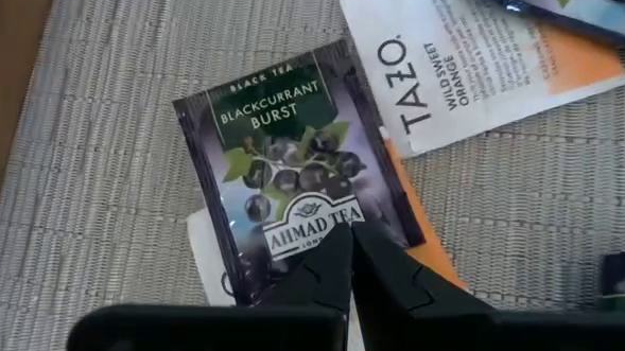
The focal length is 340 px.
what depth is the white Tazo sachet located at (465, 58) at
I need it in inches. That's 4.7 in.
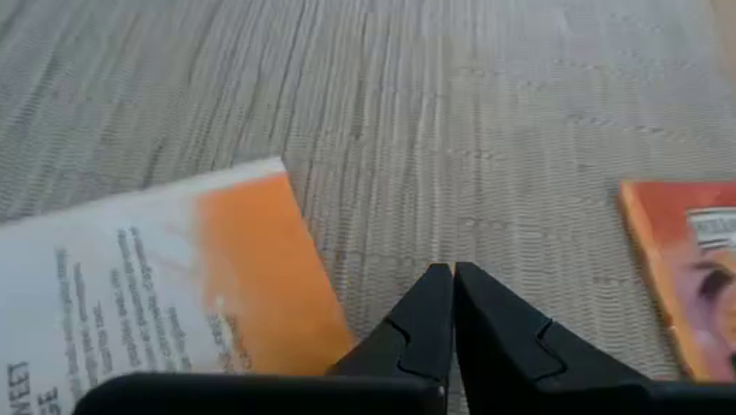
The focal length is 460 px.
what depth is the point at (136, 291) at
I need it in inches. That's 3.8 in.
